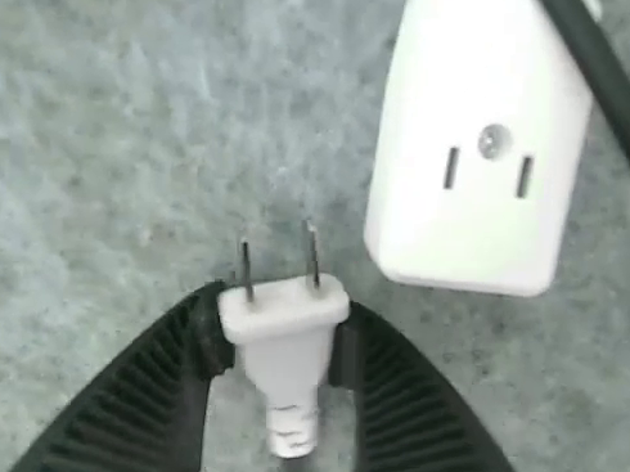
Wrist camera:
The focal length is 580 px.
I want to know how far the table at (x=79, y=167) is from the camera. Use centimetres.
~10.9 centimetres

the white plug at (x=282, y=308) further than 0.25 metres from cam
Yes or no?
no

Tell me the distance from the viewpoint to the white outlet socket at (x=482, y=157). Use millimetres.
~92 millimetres

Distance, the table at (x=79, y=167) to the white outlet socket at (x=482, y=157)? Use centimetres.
~7.3 centimetres

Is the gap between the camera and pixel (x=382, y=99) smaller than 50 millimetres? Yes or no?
no

